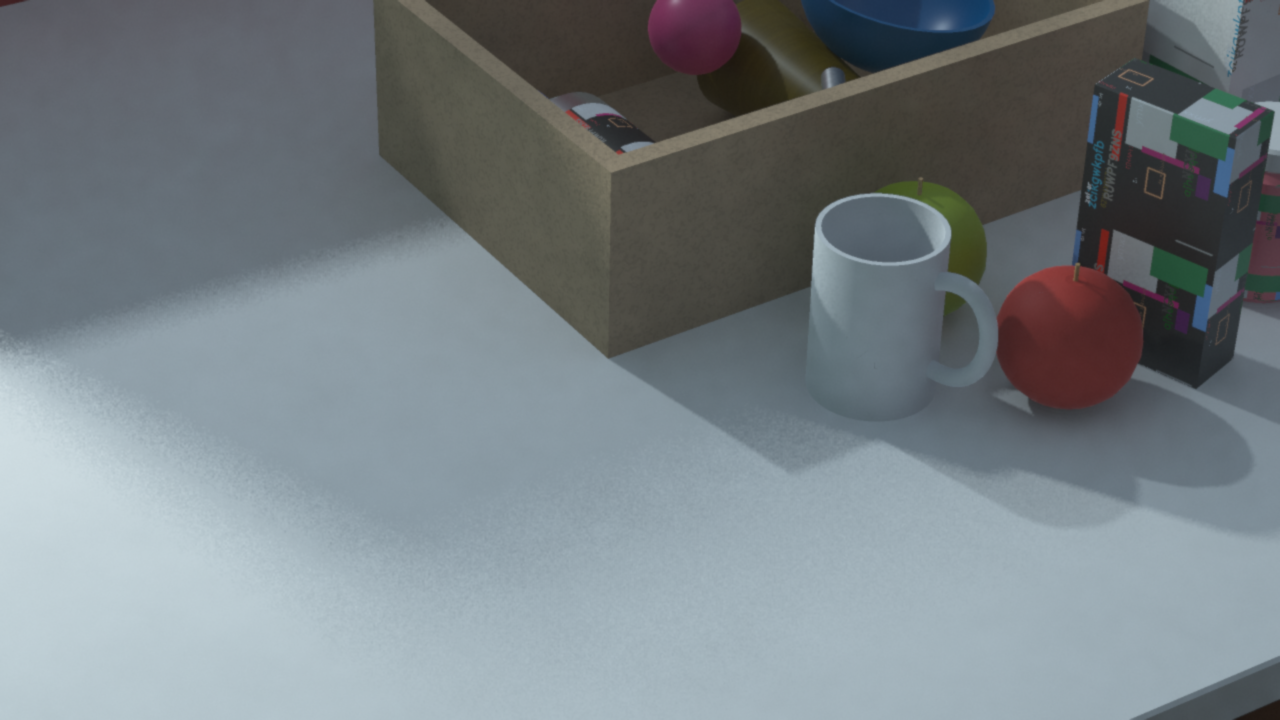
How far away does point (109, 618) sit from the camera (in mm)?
1372

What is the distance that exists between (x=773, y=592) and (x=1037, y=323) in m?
0.218

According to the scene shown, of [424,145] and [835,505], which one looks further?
[424,145]

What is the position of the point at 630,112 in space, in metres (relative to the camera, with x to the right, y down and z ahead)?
(-0.006, -0.156, 1.783)

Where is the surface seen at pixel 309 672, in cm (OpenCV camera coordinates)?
(-15.7, 14.9, 134.2)

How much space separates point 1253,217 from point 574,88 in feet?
1.533

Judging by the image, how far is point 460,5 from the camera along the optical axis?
66.94 inches

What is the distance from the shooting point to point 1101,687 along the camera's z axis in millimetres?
1344

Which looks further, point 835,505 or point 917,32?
point 917,32

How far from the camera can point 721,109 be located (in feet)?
5.867

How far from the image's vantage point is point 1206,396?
60.79 inches

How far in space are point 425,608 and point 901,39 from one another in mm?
497

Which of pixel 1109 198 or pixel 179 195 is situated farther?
pixel 179 195

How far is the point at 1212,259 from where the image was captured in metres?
1.502

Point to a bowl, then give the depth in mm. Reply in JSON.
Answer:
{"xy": [892, 40], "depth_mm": 1671}

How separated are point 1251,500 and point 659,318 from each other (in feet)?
1.108

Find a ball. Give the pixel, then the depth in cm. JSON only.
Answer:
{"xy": [694, 33], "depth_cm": 168.6}

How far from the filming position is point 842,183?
5.246 ft

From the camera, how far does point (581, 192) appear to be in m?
1.529
